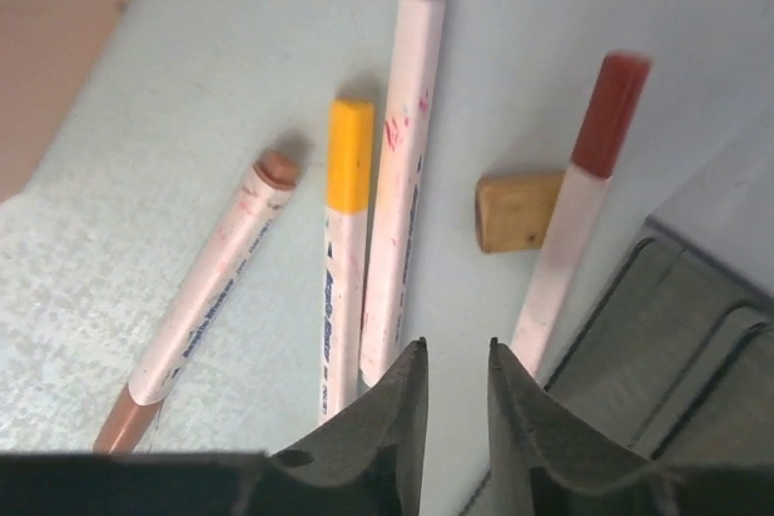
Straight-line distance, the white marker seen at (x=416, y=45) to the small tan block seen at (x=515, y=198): 51 mm.
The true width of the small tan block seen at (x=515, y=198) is 24 mm.
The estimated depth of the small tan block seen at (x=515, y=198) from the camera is 165 mm.
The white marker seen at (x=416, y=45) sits 144 mm from the camera.
